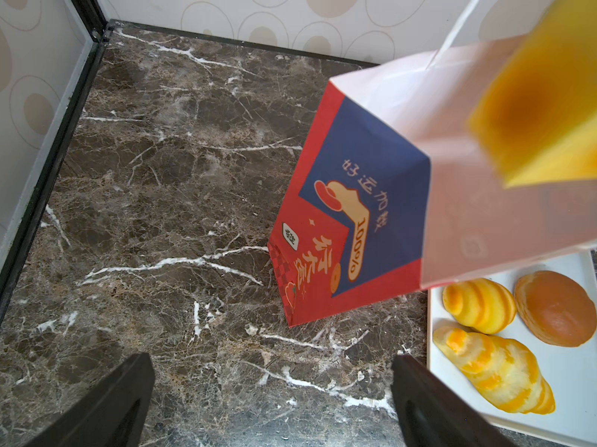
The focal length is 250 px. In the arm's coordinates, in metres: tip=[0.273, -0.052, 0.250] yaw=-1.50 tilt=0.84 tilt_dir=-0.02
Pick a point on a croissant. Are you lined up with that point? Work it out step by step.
Croissant: pixel (497, 363)
Where the gripper would land if it went straight down: (251, 337)
Offset right in the picture ~ 0.301 m
Offset up in the picture ~ -0.028 m
Picture right, in the arm's axes = (cos(yaw), sin(yaw)) = (cos(-1.50), sin(-1.50)) = (0.071, -0.997)
Picture up, in the arm's axes = (-sin(yaw), cos(yaw)) = (0.997, 0.071)
Move = offset right * picture right + offset up * picture up = 0.301 * (0.071, -0.997) + (-0.028) * (0.997, 0.071) = (-0.007, -0.302) m
Target = tip + move = (0.273, -0.052) + (-0.007, -0.302) = (0.266, -0.354) m
Length of the move = sqrt((-0.007)**2 + (-0.302)**2) = 0.302 m
Lined up (within 0.02 m)? 0.302 >= 0.02, so no
